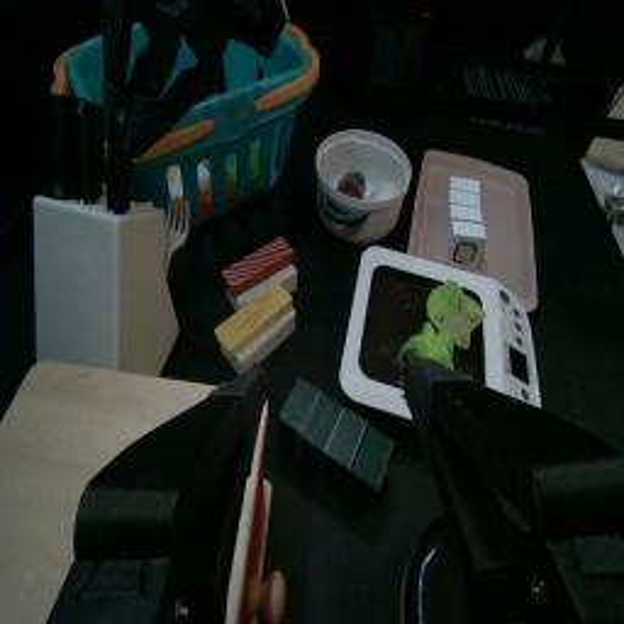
Estimate the true distance between pixel x=486, y=591 and pixel x=315, y=271. (Unit: inches) Round it.
14
Estimate the true distance between pixel x=235, y=244 and pixel x=595, y=237. (Unit: inches) Round it.
18
Estimate the true distance between pixel x=454, y=164 and pixel x=383, y=554. (Unit: inches) Round it.
17
Am I right that pixel x=595, y=237 is closer to the camera than pixel x=383, y=554, or not?
No.
Which has the larger distance to the camera, pixel x=364, y=454 or pixel x=235, y=244?
pixel x=235, y=244
Identify the one closer to the camera: pixel x=315, y=271 or pixel x=454, y=164.
pixel x=315, y=271
From the camera, how far is pixel x=486, y=591 (inches)? Round it.
4
